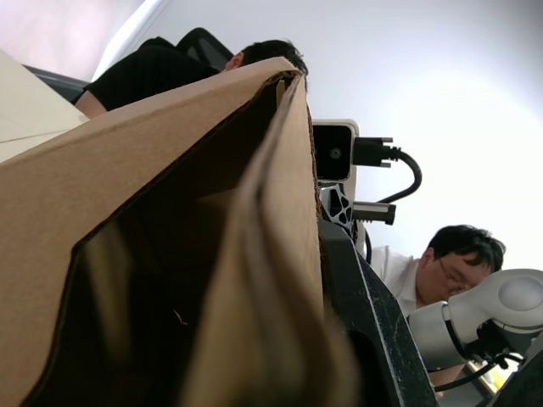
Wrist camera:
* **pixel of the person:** (455, 263)
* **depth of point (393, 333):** 2.5 in
